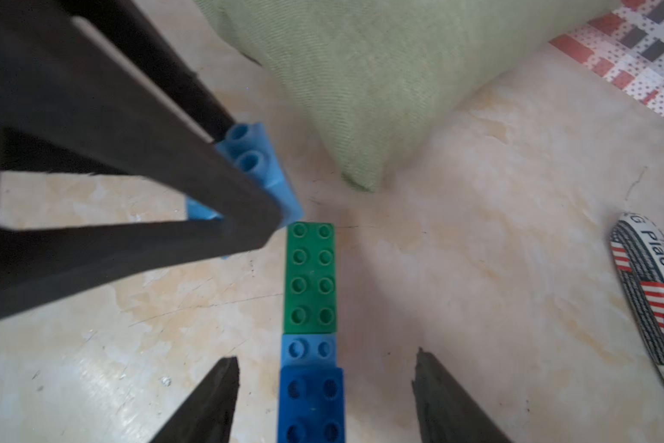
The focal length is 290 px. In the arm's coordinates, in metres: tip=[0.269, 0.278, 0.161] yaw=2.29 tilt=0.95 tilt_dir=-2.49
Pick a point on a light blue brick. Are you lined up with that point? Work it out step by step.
Light blue brick: at (304, 348)
Going straight down, the gripper lands at: (313, 379)
Gap right in the image: about -0.005 m
Gap up in the image: about 0.015 m
Image right, in the arm's axes = (cos(yaw), sin(yaw)) = (cos(2.29), sin(2.29)) = (-0.659, 0.752)
Image up, in the arm's axes = (-sin(yaw), cos(yaw)) = (-0.752, -0.659)
Move = gap right * image right + gap up * image up = -0.005 * (-0.659, 0.752) + 0.015 * (-0.752, -0.659) = (-0.008, -0.014) m
Goal = tip + move = (0.269, 0.278) + (-0.008, -0.014) = (0.261, 0.264) m
Distance to move = sqrt((-0.008)^2 + (-0.014)^2) = 0.016 m
Lined up (within 0.02 m)? 0.016 < 0.02, so yes
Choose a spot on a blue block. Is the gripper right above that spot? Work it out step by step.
Blue block: at (310, 413)
Going straight down, the gripper lands at: (313, 379)
Gap right in the image: about -0.001 m
Gap up in the image: about -0.014 m
Image right, in the arm's axes = (cos(yaw), sin(yaw)) = (cos(2.29), sin(2.29)) = (-0.659, 0.752)
Image up, in the arm's axes = (-sin(yaw), cos(yaw)) = (-0.752, -0.659)
Move = gap right * image right + gap up * image up = -0.001 * (-0.659, 0.752) + (-0.014) * (-0.752, -0.659) = (0.011, 0.008) m
Goal = tip + move = (0.269, 0.278) + (0.011, 0.008) = (0.280, 0.286) m
Distance to move = sqrt(0.011^2 + 0.008^2) = 0.014 m
Lined up (within 0.02 m)? 0.014 < 0.02, so yes
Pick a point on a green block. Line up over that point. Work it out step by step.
Green block: at (310, 301)
Going straight down, the gripper lands at: (313, 379)
Gap right in the image: about -0.002 m
Gap up in the image: about 0.039 m
Image right, in the arm's axes = (cos(yaw), sin(yaw)) = (cos(2.29), sin(2.29)) = (-0.659, 0.752)
Image up, in the arm's axes = (-sin(yaw), cos(yaw)) = (-0.752, -0.659)
Move = gap right * image right + gap up * image up = -0.002 * (-0.659, 0.752) + 0.039 * (-0.752, -0.659) = (-0.028, -0.027) m
Goal = tip + move = (0.269, 0.278) + (-0.028, -0.027) = (0.241, 0.251) m
Distance to move = sqrt((-0.028)^2 + (-0.027)^2) = 0.039 m
Lined up before moving (within 0.02 m)? 0.039 >= 0.02, so no
